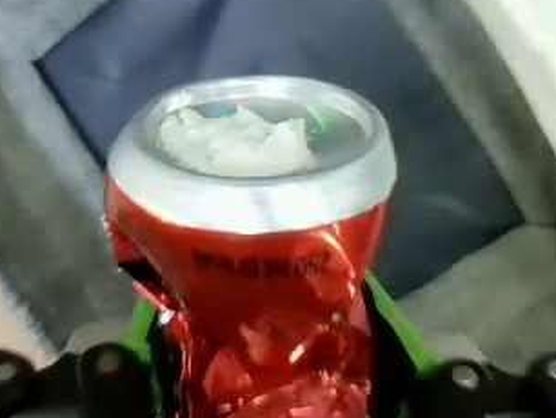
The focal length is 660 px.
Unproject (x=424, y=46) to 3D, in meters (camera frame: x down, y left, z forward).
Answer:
(-0.072, -0.067, 0.289)

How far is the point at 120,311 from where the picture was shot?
0.997 feet

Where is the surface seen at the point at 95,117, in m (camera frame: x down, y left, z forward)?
(-0.046, 0.093, 0.324)

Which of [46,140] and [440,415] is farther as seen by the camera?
[46,140]

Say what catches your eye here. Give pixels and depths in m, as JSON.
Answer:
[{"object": "red can", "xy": [258, 318], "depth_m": 0.109}]

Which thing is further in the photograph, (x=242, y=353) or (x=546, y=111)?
(x=546, y=111)

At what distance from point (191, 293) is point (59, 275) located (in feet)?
0.618

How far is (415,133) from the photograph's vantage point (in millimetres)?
301

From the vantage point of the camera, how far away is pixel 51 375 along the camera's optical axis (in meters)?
0.112

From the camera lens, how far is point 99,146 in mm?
329

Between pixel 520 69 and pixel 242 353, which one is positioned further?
pixel 520 69

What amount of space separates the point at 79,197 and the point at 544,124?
0.218 metres

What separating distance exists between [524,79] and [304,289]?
172 mm

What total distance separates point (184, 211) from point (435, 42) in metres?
0.223

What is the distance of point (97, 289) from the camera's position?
296 millimetres

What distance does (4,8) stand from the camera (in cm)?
28.4

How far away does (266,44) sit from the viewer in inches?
11.90

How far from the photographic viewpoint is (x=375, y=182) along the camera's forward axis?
98 mm
